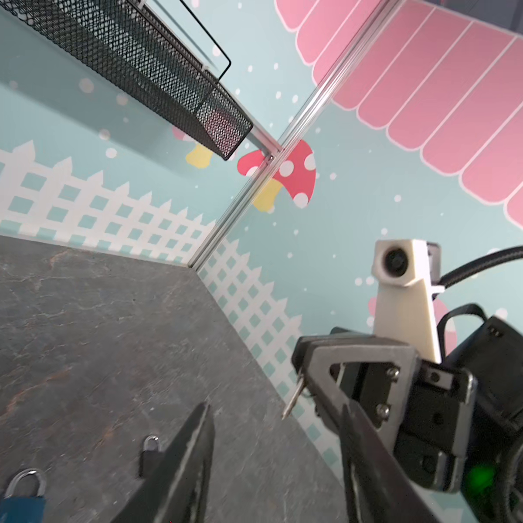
[INFO] lateral correction for the key at (300, 387): right
[INFO] lateral correction for the black padlock at (151, 451): left
[INFO] TCP to the black padlock at (151, 451) along tool axis (cm): 19
[INFO] hand-cam up/down offset from the gripper axis to the black padlock at (151, 451) (cm; use signs: + is down): +32
[INFO] the key at (300, 387) range from camera (cm): 15
